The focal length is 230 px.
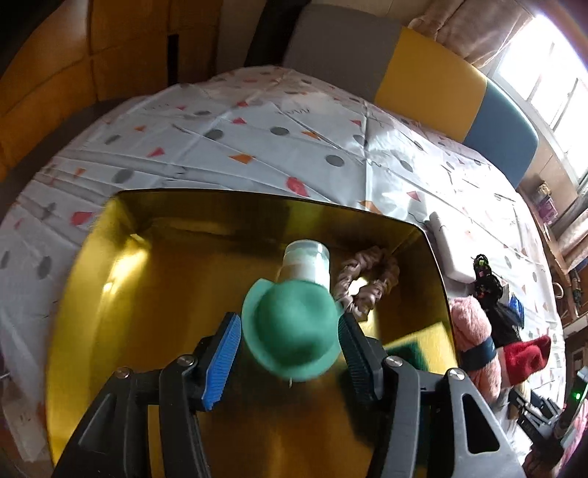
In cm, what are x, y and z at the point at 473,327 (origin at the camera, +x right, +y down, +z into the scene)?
(18.1, 7.0, 15.9)

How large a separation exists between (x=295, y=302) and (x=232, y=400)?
0.085m

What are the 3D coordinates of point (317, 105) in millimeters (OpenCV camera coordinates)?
(58, -306, 383)

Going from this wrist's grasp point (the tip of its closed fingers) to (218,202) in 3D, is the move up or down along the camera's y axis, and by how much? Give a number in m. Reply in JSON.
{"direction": "up", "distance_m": 0.077}

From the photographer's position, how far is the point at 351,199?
0.253m

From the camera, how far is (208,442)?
0.110 meters

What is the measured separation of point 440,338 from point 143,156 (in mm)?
368

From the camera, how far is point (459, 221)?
305mm

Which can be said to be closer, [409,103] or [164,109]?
[164,109]

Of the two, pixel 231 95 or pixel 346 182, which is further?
pixel 231 95

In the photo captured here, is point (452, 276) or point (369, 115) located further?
point (369, 115)

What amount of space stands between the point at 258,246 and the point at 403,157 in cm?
35.9

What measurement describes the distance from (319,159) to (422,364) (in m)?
0.271

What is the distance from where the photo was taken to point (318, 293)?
13.6 centimetres

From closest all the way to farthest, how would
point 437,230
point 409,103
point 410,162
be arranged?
point 437,230, point 410,162, point 409,103

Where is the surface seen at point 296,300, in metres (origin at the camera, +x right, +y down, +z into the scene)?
(0.004, 0.026, 0.131)

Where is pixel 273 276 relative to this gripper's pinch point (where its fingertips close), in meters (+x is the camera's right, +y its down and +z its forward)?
(-0.012, -0.018, 0.056)

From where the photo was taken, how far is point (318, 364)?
0.414 feet

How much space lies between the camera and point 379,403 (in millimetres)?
61

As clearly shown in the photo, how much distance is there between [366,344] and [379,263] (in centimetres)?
12.2

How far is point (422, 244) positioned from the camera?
17.3cm

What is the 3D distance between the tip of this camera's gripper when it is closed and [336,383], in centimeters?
7.4

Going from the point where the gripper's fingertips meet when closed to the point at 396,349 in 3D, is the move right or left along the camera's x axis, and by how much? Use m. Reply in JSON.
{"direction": "right", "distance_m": 0.064}

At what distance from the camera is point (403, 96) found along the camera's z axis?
0.580 metres

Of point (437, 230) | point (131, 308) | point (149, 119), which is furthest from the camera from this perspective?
point (149, 119)

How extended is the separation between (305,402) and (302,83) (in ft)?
2.149

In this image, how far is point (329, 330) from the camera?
12.9 cm
